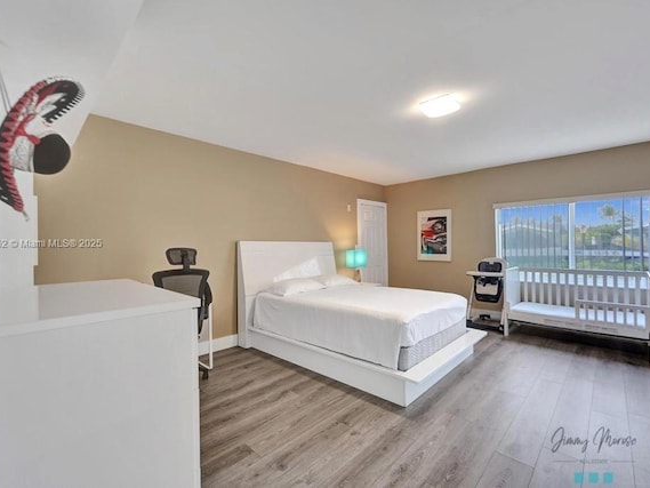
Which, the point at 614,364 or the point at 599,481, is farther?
the point at 614,364

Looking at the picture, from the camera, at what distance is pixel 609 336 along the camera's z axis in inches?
153

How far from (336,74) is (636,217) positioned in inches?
168

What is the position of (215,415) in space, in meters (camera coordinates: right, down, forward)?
(-0.81, 1.26, 2.27)

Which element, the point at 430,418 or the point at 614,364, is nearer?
the point at 430,418

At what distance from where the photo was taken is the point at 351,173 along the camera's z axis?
17.4 ft

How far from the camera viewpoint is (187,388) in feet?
3.57

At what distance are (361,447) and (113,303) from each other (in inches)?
66.1

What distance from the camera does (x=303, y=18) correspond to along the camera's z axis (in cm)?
169

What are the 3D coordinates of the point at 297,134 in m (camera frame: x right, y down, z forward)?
(-0.31, -1.21, 3.41)

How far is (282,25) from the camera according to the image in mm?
1741

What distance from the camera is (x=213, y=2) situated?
157 centimetres

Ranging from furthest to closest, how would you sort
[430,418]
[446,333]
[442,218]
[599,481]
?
1. [442,218]
2. [446,333]
3. [430,418]
4. [599,481]

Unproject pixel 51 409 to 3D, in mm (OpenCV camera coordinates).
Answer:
(-734, 445, 818)

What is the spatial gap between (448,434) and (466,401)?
1.71 ft

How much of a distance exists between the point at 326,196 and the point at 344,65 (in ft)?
9.94

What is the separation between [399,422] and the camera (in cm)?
220

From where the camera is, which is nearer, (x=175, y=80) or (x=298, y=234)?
(x=175, y=80)

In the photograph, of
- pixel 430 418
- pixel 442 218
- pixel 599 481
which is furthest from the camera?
pixel 442 218

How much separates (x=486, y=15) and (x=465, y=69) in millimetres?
518

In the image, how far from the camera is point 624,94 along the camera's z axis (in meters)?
2.59

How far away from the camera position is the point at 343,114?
116 inches

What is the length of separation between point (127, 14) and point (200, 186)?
89.1 inches
